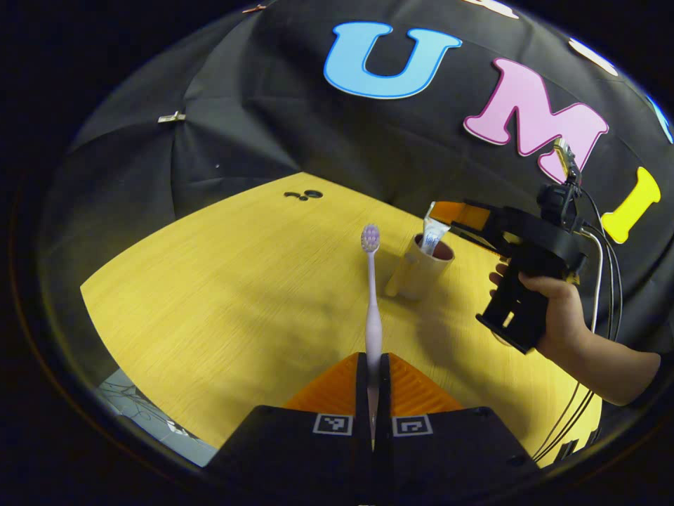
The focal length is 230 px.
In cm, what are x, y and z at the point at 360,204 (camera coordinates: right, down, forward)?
(6.1, -15.1, 62.3)

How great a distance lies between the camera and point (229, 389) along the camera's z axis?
0.581 ft

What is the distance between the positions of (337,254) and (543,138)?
55.5cm

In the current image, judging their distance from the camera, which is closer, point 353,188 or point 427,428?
point 427,428

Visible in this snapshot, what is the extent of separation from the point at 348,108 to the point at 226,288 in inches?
21.05

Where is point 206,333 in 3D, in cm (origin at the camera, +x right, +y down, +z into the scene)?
(-15.6, 10.0, 22.3)

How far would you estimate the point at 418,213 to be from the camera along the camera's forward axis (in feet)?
2.11

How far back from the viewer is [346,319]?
0.30 m

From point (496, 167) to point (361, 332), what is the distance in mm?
507

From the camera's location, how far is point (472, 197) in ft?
1.69

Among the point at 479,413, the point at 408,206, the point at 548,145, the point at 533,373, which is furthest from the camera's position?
the point at 408,206

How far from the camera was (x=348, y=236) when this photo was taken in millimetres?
470

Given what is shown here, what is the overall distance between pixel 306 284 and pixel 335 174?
0.47 meters

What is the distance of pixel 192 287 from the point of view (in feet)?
0.89

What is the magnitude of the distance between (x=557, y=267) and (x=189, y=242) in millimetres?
490

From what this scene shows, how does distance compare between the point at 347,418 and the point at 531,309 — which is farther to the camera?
the point at 531,309

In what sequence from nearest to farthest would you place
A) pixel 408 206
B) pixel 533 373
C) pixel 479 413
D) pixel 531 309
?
pixel 479 413, pixel 531 309, pixel 533 373, pixel 408 206

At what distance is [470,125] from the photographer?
38.1 cm

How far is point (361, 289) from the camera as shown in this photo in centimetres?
35.1

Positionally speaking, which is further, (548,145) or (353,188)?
(353,188)

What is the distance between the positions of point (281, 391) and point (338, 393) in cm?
14.2

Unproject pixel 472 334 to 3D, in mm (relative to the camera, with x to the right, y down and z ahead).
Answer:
(218, 152, 314)

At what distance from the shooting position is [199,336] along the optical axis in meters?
0.22
